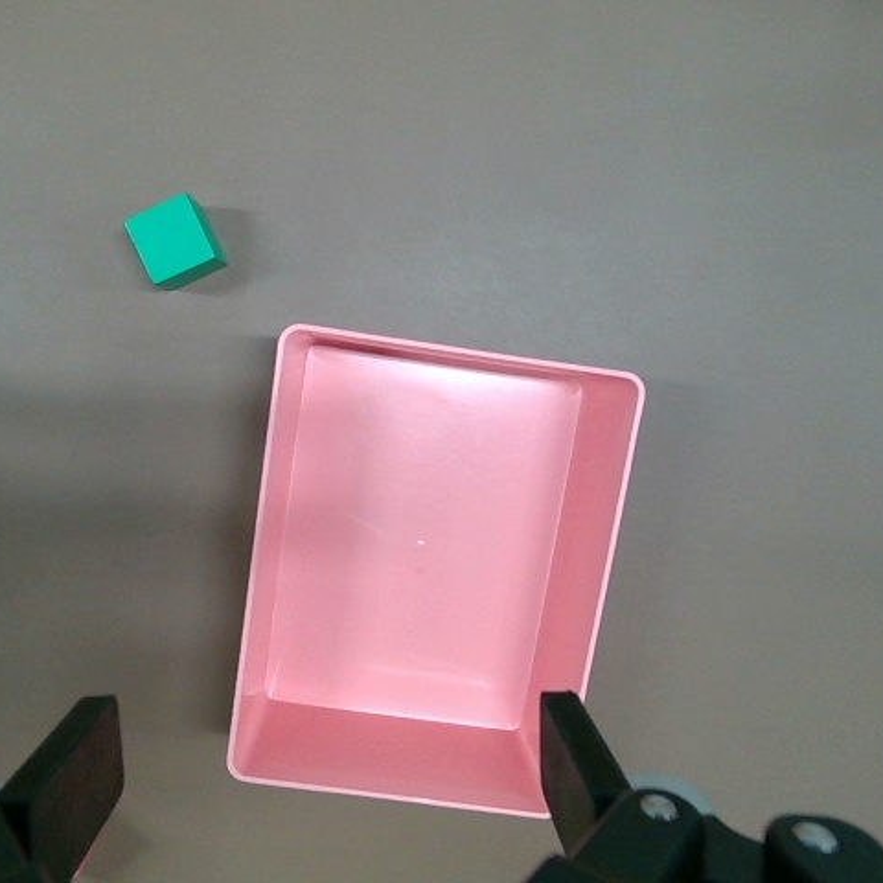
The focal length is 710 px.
Width of the green cube please. Answer in inches. Round it. Just the number.
=> 2
Tell me how far into the scene the pink tray sits, measured from the camera. Answer in inches. Round it. Just the number.
=> 23
How far is the green cube from where the picture was taken (inches)? Round it. Just the number.
=> 20
